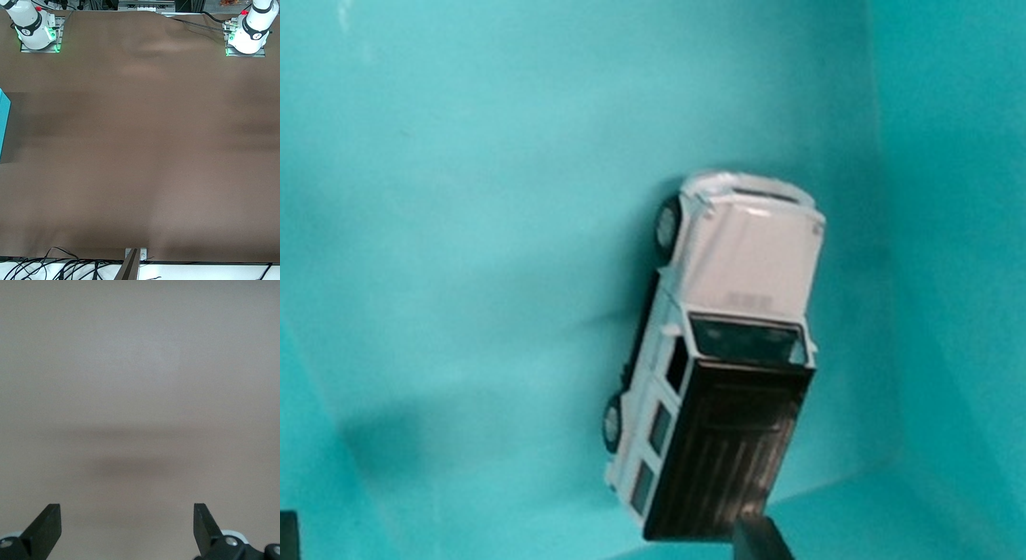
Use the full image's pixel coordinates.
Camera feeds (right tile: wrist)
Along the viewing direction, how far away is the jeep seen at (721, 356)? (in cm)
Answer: about 23.7 centimetres
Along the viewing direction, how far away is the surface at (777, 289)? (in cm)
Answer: about 25.2 centimetres
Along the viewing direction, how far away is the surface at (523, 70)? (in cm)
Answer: about 22.8 centimetres
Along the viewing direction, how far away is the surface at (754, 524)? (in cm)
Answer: about 14.5 centimetres
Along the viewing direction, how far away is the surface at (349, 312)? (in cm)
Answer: about 24.4 centimetres
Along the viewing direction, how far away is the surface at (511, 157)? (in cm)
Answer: about 23.9 centimetres
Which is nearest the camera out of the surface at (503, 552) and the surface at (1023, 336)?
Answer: the surface at (1023, 336)
